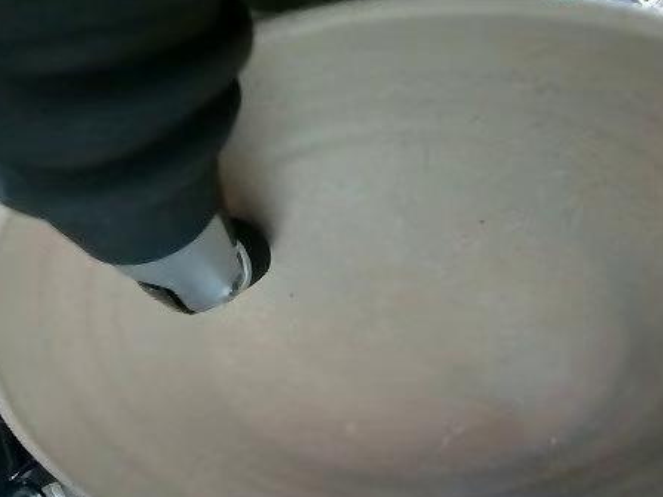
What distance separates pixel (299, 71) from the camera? ~82 mm
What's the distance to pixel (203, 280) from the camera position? ~90 mm
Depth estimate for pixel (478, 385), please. ~143 mm
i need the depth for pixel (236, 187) ~107 mm
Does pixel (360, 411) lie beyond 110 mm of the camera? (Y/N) Y
